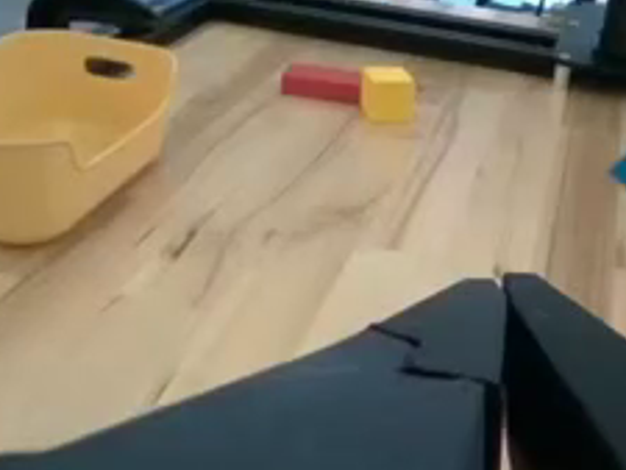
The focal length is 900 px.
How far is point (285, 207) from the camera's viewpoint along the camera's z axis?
1.642 feet

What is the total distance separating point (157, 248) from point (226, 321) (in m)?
0.07

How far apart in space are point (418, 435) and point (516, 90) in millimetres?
661

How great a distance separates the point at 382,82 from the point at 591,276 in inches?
8.47

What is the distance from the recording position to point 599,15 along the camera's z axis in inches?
30.89

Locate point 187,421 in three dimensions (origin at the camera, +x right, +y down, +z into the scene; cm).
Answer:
(-0.8, 1.3, 6.4)

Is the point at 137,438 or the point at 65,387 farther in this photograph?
the point at 65,387

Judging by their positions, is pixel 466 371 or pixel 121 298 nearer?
pixel 466 371

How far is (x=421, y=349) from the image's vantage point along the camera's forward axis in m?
0.08

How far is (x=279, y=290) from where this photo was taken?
16.86 inches

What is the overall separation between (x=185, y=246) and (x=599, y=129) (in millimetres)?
331

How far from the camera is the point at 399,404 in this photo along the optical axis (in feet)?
0.23

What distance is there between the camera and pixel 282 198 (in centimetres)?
50.7

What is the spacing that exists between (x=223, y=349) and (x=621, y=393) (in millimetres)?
324

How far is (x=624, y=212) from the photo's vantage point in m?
0.52

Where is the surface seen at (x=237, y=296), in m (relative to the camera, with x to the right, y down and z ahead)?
(-0.033, 0.027, 0.422)

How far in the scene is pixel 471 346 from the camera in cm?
8.3

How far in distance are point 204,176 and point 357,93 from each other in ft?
0.54

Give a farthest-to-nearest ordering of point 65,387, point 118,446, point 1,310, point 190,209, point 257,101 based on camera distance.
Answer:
point 257,101
point 190,209
point 1,310
point 65,387
point 118,446

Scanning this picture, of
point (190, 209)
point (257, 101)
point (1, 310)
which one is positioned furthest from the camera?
point (257, 101)

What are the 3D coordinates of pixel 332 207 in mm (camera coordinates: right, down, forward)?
(12, -16, 504)

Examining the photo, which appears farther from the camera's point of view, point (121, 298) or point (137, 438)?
point (121, 298)

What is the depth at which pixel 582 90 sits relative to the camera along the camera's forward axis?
70.2cm
